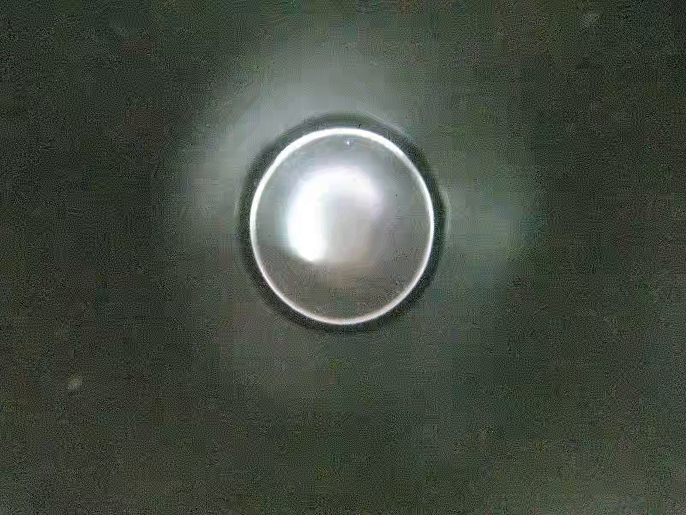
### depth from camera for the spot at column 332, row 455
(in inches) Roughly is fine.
about 3 inches

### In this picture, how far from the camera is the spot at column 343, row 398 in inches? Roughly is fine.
about 3 inches

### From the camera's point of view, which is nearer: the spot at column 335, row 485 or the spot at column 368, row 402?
the spot at column 335, row 485

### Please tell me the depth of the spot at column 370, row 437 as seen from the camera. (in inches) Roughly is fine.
about 3 inches

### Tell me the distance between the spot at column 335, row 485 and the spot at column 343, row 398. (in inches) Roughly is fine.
about 1 inch

